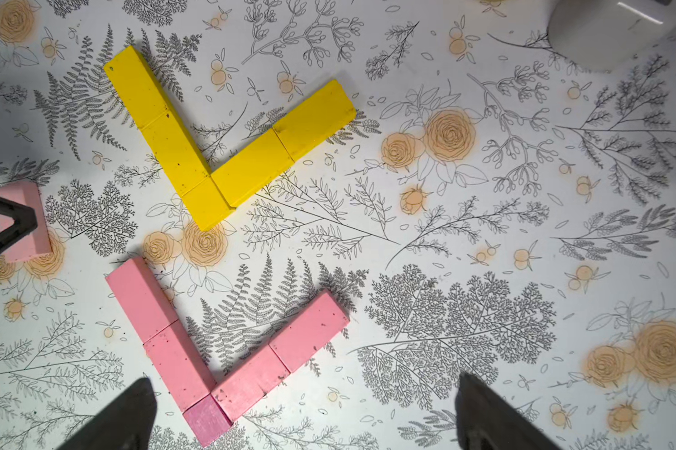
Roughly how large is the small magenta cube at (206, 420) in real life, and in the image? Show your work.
Real size ≈ 2.9 cm
Endpoints: (193, 431), (221, 409)
Apparent size = √((221 − 193)² + (431 − 409)²) = 36 px
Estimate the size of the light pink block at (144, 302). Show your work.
Real size ≈ 6.1 cm
Endpoints: (122, 264), (161, 330)
Apparent size = √((161 − 122)² + (330 − 264)²) = 77 px
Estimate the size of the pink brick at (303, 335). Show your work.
Real size ≈ 6.1 cm
Endpoints: (279, 358), (338, 305)
Apparent size = √((338 − 279)² + (358 − 305)²) = 79 px
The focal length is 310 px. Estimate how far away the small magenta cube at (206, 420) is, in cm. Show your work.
Distance = focal length × real size ÷ apparent size = 310 × 2.9 ÷ 36 = 25.0 cm
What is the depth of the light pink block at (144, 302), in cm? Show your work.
Distance = focal length × real size ÷ apparent size = 310 × 6.1 ÷ 77 = 24.6 cm
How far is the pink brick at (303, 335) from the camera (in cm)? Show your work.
Distance = focal length × real size ÷ apparent size = 310 × 6.1 ÷ 79 = 23.9 cm
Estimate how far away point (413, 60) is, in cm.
25.0
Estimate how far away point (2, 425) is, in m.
0.28
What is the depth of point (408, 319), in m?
0.25
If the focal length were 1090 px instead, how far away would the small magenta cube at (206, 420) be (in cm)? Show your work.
Distance = focal length × real size ÷ apparent size = 1090 × 2.9 ÷ 36 = 87.8 cm
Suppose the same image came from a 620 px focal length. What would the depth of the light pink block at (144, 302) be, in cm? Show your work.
Distance = focal length × real size ÷ apparent size = 620 × 6.1 ÷ 77 = 49.1 cm
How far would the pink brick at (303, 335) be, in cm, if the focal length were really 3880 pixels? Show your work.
Distance = focal length × real size ÷ apparent size = 3880 × 6.1 ÷ 79 = 299.6 cm
